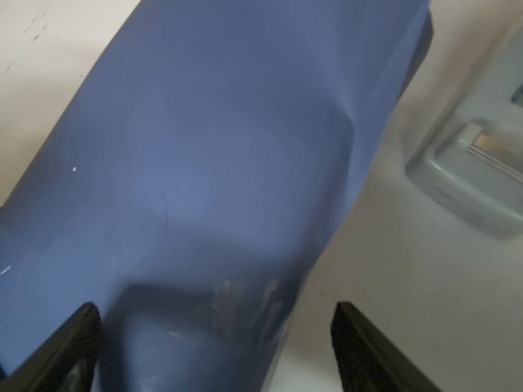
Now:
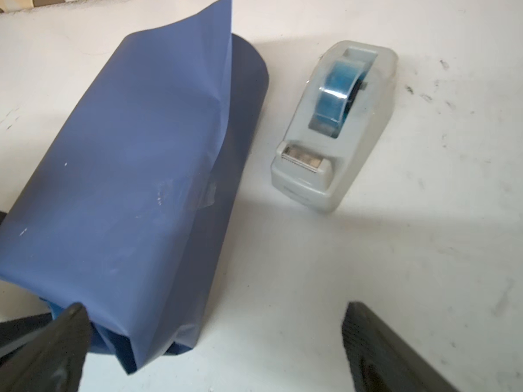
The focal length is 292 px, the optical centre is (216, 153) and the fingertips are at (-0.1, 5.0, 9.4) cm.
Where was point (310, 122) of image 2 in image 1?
[517, 92]
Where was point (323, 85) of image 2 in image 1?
out of view
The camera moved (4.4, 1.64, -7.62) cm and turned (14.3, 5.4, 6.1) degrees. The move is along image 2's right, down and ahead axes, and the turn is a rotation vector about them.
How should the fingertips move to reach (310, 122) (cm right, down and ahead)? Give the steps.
Match in image 1: (517, 92)
Lens distortion: small
With the camera's turn undone = (517, 92) rotated by (-14.3, -5.4, -6.1) degrees = (454, 141)
Disparity in x = 454 - 310 = 144 px
Pixels from centre = 454 - 216 = 238 px
Depth = (focal length · move right - pixels from centre · move ahead) / disparity = (292 · 4.4 - 238 · (-7.62)) / 144 = (1284.8 - (-1813.56)) / 144 = 3098.36 / 144 = 21.5 cm
Right of the camera ≈ 7.0 cm
Down from the camera ≈ -2.1 cm
From the fingertips = (right, down, depth) - fingertips = (7.0, -2.1, 21.5) - (-0.1, 5.0, 9.4) = (7.1, -7.1, 12.1) cm
Between the fingers? no
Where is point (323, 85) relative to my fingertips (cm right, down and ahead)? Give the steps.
Match in image 1: out of view, so can't triangulate
Estimated depth ≈ 20.0 cm
Right of the camera ≈ 7.3 cm
Down from the camera ≈ -4.3 cm
From the fingertips = (right, down, depth) - fingertips = (7.3, -4.3, 20.0) - (-0.1, 5.0, 9.4) = (7.4, -9.3, 10.6) cm
Between the fingers? no
